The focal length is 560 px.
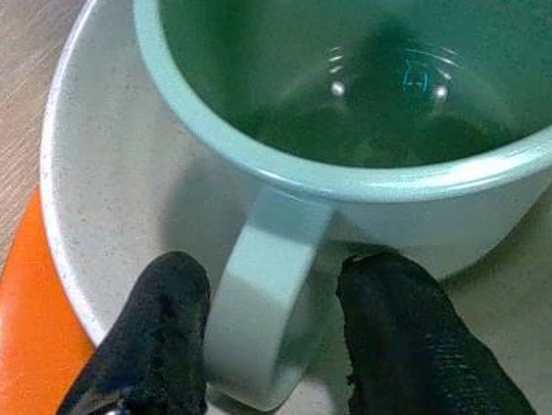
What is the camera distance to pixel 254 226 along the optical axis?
0.274 feet

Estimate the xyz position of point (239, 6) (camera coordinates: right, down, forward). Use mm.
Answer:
(-8, -42, 117)

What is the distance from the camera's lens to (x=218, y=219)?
13.7 centimetres

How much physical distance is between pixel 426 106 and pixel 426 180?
8.2 centimetres

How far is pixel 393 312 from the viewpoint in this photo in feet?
0.251

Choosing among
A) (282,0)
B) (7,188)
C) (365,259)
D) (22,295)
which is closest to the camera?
(365,259)

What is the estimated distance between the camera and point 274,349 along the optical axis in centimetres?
7.9

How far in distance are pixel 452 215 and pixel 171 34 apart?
0.055 meters

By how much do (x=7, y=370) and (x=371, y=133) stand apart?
0.128 m

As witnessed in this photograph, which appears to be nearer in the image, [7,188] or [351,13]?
[351,13]

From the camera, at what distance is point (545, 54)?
12.4 cm

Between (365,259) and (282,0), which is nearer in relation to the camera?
(365,259)

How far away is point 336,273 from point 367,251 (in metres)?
0.011

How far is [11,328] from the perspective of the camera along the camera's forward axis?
0.169 meters

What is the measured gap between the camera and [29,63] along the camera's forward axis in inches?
9.39

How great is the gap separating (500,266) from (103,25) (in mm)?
104

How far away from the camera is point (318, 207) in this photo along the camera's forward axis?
0.079m

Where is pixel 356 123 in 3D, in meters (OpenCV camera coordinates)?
(0.021, -0.022, 0.148)

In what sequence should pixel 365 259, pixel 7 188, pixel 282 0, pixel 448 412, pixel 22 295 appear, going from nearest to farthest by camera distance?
pixel 448 412 → pixel 365 259 → pixel 282 0 → pixel 22 295 → pixel 7 188

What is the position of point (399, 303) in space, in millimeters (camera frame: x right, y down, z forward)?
(17, 13, 78)

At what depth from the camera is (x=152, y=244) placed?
0.127 meters

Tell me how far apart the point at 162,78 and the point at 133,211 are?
4.9 cm

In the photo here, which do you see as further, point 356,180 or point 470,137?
point 470,137
